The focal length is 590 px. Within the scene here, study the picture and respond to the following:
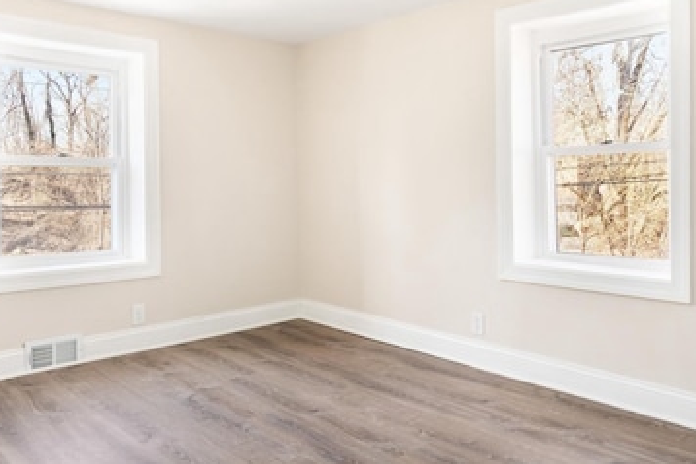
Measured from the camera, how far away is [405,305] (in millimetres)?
4370

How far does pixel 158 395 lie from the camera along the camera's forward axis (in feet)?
11.3

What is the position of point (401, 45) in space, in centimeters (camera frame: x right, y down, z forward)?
(39, -138, 421)

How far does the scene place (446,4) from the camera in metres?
3.88

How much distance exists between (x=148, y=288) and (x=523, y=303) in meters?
2.61

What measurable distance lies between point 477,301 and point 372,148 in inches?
56.0

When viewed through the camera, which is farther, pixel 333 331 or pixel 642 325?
pixel 333 331

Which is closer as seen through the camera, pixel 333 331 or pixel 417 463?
pixel 417 463

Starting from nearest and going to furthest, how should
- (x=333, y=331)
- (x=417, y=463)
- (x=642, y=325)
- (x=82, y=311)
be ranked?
1. (x=417, y=463)
2. (x=642, y=325)
3. (x=82, y=311)
4. (x=333, y=331)

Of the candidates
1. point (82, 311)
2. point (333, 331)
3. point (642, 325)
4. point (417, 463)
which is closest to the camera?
point (417, 463)

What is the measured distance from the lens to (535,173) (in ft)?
12.2

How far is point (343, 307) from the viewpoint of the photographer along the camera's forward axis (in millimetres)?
4873

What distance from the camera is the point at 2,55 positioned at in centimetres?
371

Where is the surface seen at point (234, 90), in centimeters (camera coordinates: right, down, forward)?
(-93, -116, 471)

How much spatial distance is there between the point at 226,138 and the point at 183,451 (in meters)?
2.60

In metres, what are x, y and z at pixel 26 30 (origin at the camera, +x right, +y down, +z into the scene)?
(-2.05, -1.29, 3.63)

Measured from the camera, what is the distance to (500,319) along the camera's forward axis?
149 inches

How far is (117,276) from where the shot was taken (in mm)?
4165

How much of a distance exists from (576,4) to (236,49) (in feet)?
8.68

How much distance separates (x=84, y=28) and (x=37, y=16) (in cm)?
29

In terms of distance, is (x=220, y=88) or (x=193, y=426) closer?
(x=193, y=426)

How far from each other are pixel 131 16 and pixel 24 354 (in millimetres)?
2375

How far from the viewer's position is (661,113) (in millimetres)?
3185
